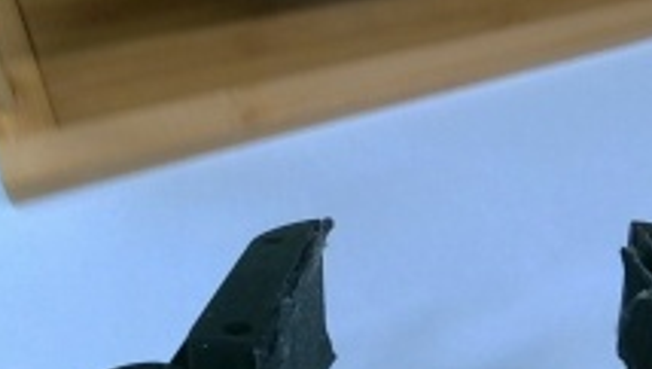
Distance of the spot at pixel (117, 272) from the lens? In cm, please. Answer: 21 cm
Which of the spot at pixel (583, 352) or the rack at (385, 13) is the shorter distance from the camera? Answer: the spot at pixel (583, 352)
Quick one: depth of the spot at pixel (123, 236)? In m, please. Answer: 0.22 m
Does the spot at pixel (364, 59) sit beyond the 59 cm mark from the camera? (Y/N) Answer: N
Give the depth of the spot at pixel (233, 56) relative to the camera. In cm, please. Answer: 28 cm
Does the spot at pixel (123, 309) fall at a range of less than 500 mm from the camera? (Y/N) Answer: Y
